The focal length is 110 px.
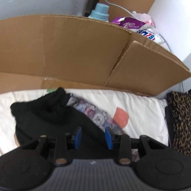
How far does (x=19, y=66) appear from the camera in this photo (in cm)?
30.0

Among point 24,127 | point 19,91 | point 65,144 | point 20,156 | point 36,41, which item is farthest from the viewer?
point 19,91

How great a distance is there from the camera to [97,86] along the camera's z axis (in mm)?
373

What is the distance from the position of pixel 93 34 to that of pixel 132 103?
0.247 m

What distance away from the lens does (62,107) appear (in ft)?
0.887

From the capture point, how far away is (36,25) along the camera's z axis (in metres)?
0.202

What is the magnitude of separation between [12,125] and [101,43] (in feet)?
1.068

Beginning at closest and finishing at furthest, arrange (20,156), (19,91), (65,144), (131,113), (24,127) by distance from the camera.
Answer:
(20,156) → (65,144) → (24,127) → (19,91) → (131,113)

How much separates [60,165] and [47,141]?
0.134 ft

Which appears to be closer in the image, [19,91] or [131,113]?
[19,91]

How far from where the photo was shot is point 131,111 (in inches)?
13.30

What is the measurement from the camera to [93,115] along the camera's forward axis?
0.290m

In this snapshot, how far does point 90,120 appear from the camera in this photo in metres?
0.273

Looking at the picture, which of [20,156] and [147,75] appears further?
[147,75]

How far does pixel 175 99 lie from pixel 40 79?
1.643 feet

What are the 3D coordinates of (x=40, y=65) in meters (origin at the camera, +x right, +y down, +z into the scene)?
(-0.170, -0.097, 0.302)

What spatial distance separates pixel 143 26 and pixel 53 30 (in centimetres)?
23.5

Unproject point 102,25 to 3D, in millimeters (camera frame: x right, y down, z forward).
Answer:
(17, -166, 220)

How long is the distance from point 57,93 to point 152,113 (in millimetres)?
322

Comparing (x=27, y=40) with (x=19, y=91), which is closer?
(x=27, y=40)

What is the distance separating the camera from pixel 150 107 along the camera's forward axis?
1.188 feet

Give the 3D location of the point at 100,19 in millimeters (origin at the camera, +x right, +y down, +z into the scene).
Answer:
(17, -219, 257)

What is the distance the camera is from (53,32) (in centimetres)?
22.3
